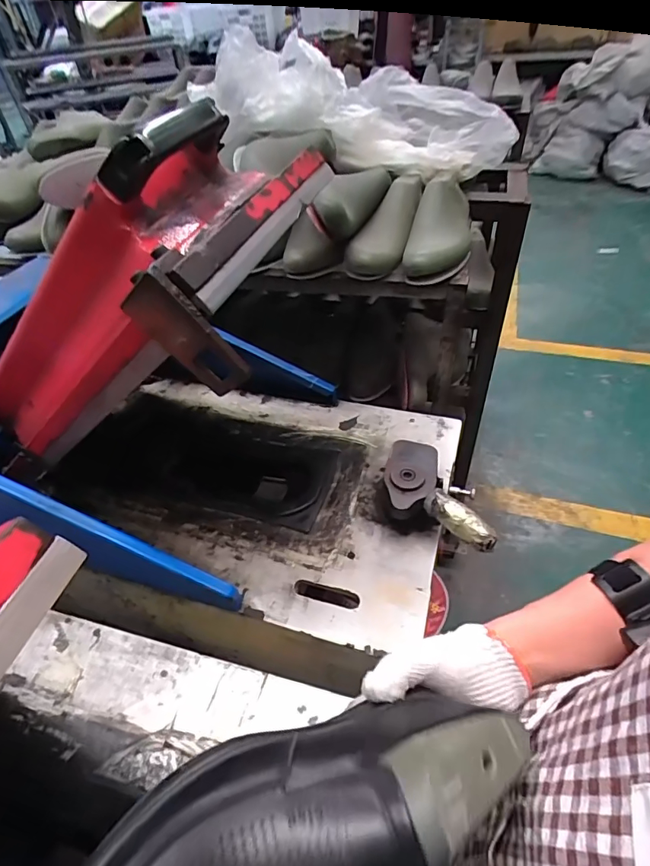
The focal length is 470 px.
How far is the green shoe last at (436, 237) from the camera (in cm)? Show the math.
Opposite edges: (452, 179), (421, 284)
Physical size: about 16.9 cm
Apparent size = sqrt((452 - 421)^2 + (284 - 179)^2) = 109 px
Depth = focal length * physical size / apparent size = 470 * 16.9 / 109 = 72.9 cm
